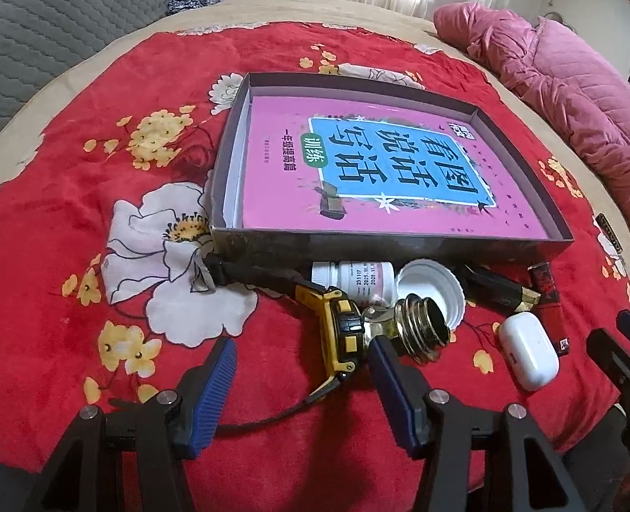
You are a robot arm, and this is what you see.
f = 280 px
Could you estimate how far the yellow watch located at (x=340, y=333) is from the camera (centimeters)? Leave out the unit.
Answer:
11.9
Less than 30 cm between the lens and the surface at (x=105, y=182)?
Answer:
Yep.
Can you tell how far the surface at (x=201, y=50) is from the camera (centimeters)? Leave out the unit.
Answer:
36.5
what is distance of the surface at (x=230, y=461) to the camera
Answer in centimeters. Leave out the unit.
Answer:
10.3
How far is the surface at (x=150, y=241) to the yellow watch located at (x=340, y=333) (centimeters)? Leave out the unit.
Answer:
11.8
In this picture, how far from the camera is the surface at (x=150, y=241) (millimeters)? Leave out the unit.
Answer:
145
